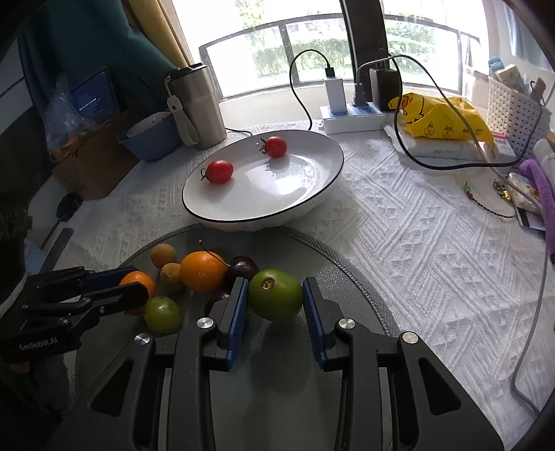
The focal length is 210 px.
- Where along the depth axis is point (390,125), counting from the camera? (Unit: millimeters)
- 250 mm.
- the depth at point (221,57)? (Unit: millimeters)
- 1411 mm.
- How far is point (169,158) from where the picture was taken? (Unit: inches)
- 15.5 in.
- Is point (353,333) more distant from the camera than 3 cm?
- Yes.
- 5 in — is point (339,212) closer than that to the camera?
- No.
